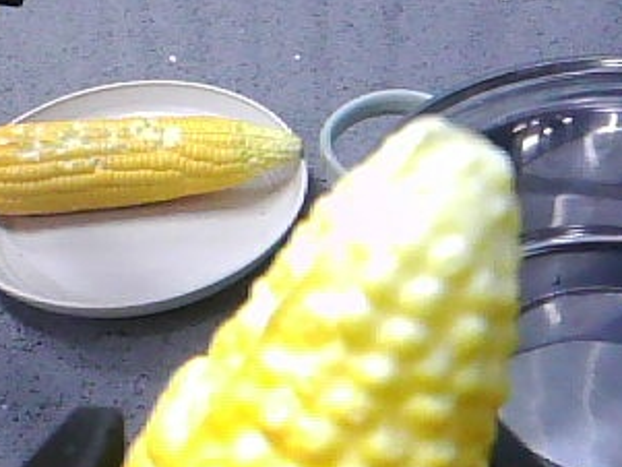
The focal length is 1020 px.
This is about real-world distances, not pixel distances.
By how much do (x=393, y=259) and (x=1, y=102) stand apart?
62.5cm

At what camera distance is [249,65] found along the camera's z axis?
27.40 inches

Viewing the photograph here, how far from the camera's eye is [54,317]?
0.518 metres

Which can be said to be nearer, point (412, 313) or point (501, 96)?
point (412, 313)

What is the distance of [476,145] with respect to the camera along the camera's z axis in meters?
0.092

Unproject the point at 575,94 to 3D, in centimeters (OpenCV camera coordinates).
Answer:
(11.3, -6.0, 44.0)

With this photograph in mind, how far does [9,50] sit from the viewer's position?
717mm

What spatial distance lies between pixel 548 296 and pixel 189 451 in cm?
40.4

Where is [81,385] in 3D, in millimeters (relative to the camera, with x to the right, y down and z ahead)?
(-109, 72, 484)

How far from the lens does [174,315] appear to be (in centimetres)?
51.2

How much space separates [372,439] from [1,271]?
47.8 cm

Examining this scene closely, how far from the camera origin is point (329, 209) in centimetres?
9.4

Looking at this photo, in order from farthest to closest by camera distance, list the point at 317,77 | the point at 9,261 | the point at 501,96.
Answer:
the point at 317,77
the point at 9,261
the point at 501,96

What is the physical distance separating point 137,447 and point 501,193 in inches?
1.68

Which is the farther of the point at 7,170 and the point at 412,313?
the point at 7,170

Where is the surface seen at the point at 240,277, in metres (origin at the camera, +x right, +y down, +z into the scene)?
(-0.036, 0.023, 0.523)

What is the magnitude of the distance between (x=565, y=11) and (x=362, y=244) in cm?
68.4

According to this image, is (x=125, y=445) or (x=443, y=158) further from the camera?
(x=125, y=445)

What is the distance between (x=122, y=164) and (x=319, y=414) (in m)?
0.479

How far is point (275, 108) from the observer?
65.4 centimetres

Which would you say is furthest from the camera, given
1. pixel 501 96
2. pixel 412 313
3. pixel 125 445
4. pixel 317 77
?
pixel 317 77

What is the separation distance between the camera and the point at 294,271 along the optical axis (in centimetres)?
9.1

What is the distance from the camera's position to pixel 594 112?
1.437ft
